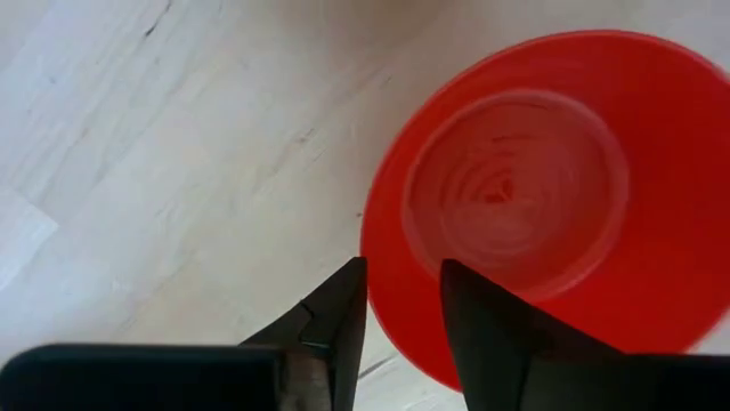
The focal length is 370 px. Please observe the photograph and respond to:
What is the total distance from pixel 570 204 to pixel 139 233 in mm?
177

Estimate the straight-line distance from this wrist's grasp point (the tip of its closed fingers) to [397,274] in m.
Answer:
0.038

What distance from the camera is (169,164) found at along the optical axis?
145 millimetres

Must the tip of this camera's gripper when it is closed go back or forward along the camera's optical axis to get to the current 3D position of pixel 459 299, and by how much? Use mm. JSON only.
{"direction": "back", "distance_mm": 22}

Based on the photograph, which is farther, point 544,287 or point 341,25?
point 544,287

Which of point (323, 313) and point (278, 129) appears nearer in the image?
point (323, 313)

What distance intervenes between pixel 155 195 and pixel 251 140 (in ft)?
0.152

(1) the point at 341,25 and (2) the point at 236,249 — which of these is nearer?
(1) the point at 341,25

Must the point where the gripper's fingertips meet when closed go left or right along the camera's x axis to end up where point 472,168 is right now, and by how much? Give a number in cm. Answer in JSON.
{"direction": "right", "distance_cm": 3.1}

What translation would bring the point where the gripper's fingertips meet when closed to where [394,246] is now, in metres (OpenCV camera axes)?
(0.000, -0.004, 0.040)

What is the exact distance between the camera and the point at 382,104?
0.462 ft

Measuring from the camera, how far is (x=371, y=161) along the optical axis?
0.485 ft

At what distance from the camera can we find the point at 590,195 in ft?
0.475

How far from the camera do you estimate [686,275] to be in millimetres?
132

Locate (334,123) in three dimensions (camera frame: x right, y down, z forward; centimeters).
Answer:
(-1.3, -3.3, 14.2)

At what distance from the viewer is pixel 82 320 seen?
16.7cm

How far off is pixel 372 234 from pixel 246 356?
11.2 cm

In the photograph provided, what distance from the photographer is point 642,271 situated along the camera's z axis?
140mm

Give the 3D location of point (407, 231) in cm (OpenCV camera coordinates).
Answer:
(1.6, 0.9, 15.1)

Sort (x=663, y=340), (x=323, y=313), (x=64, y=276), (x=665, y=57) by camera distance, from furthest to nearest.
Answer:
(x=64, y=276)
(x=663, y=340)
(x=665, y=57)
(x=323, y=313)

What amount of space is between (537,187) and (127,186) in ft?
0.537

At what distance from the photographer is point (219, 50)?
0.434 ft

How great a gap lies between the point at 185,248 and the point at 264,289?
0.124 ft

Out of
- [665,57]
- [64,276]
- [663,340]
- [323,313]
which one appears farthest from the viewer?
[64,276]

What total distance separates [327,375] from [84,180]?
5.69 inches

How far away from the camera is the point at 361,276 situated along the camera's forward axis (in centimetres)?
9.1

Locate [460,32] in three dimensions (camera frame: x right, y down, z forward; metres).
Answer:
(0.033, -0.064, 0.133)
